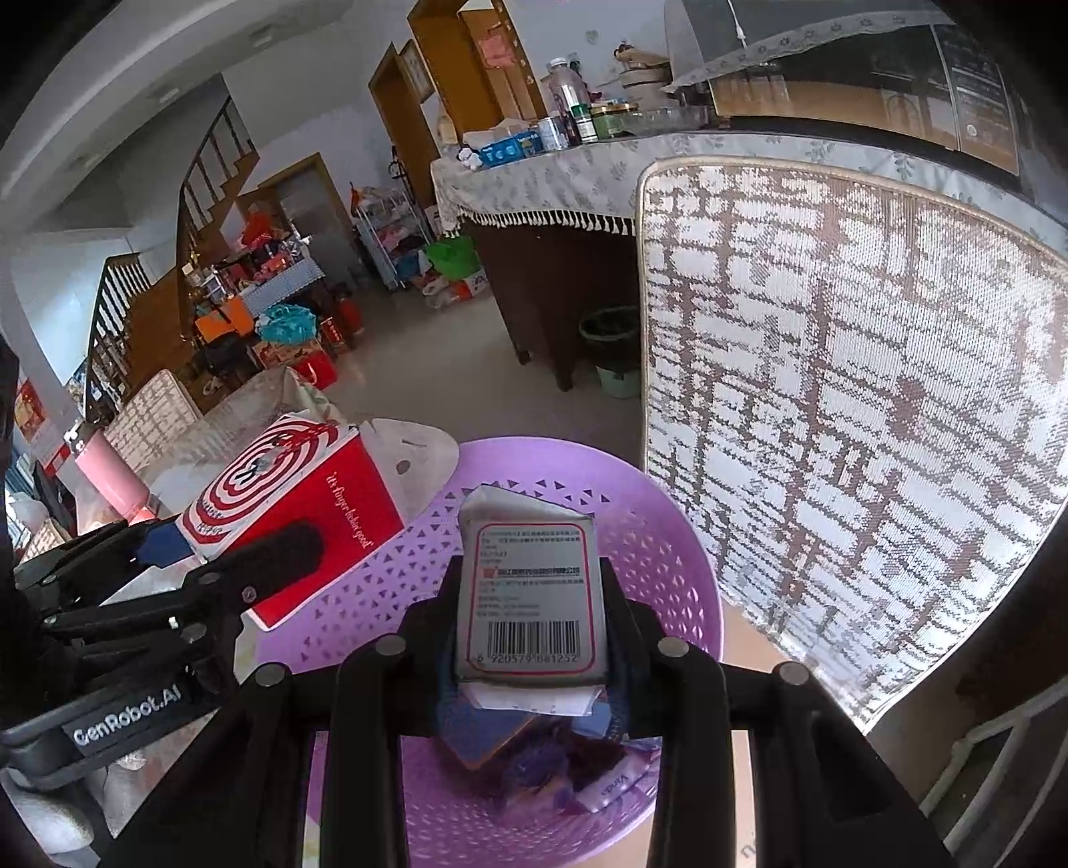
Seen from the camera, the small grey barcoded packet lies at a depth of 9.4 cm.
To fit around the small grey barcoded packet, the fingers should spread 3.5 cm.
